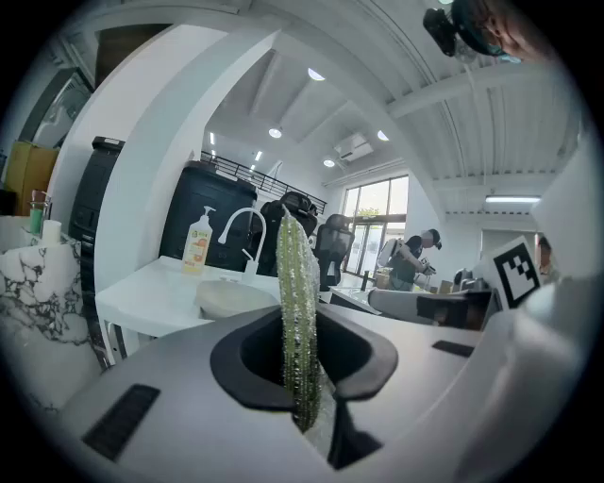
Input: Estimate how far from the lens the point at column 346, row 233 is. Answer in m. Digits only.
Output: 1.552
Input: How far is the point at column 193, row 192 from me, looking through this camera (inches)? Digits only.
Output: 26.1
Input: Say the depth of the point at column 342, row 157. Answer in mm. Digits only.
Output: 5308
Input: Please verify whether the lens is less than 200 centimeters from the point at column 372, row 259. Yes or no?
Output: No
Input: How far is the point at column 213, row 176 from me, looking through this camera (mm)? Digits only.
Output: 683
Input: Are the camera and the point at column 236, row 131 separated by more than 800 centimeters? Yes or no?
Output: No
